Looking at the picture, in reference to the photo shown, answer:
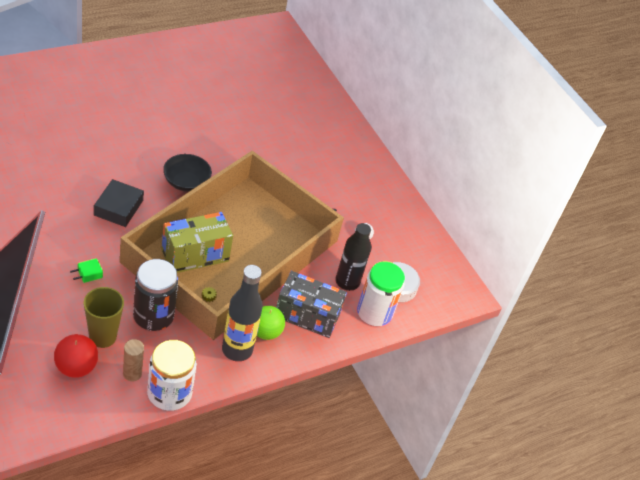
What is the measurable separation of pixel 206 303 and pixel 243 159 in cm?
40.1

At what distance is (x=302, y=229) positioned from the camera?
217.7cm

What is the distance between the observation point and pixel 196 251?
6.602 ft

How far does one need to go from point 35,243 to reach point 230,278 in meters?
0.42

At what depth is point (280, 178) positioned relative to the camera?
2179mm

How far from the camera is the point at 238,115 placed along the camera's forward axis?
238.5 cm

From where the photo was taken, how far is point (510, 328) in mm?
3051

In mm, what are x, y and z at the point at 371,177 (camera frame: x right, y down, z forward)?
(117, -142, 2325)

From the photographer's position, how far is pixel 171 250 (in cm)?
200.0

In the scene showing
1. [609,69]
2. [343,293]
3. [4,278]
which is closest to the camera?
[4,278]

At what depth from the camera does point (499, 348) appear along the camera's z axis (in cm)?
299.3

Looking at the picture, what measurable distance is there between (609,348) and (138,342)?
173.3cm

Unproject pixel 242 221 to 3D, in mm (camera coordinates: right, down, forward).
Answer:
(-164, -39, 2162)

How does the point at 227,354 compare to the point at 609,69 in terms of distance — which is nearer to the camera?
the point at 227,354

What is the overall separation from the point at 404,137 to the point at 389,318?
486 mm

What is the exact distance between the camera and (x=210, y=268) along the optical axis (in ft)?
6.76

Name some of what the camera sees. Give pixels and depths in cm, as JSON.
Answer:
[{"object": "box", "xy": [310, 304], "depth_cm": 195.4}]

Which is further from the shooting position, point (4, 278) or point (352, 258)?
point (352, 258)
